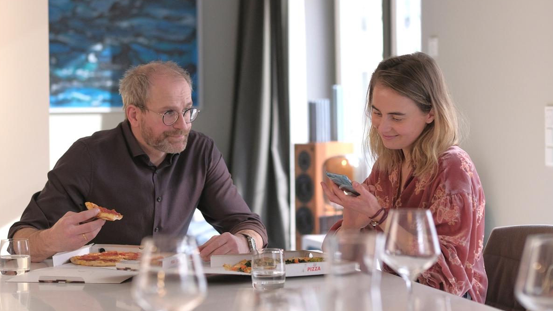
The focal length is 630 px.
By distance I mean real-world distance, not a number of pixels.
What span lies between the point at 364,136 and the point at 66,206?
1.24 meters

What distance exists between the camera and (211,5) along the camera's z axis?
597 cm

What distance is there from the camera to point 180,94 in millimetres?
2411

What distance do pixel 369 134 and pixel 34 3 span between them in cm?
206

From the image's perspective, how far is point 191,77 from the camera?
5.77 m

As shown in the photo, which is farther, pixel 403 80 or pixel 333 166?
pixel 333 166

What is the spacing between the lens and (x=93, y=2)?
18.4 ft

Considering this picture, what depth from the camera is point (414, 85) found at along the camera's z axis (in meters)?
1.99

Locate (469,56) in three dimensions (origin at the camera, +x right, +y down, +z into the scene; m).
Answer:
(1.11, -0.57, 3.61)

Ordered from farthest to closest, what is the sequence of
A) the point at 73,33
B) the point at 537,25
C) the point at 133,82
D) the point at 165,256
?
the point at 73,33 → the point at 537,25 → the point at 133,82 → the point at 165,256

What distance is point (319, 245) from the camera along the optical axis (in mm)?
4467

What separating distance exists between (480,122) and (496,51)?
41 cm

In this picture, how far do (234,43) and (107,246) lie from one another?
436 centimetres

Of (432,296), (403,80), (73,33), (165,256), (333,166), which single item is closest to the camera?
(165,256)

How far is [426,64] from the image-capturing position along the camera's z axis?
2035 millimetres

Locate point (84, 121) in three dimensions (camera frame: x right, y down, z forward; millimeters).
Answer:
(-1730, -309, 5662)

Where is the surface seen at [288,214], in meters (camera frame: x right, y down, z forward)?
(0.10, 0.52, 5.57)

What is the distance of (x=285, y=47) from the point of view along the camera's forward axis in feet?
18.1

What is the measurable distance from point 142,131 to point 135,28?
11.7 ft

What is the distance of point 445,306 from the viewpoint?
1252mm

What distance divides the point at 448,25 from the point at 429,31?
0.19m

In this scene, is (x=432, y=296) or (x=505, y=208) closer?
(x=432, y=296)
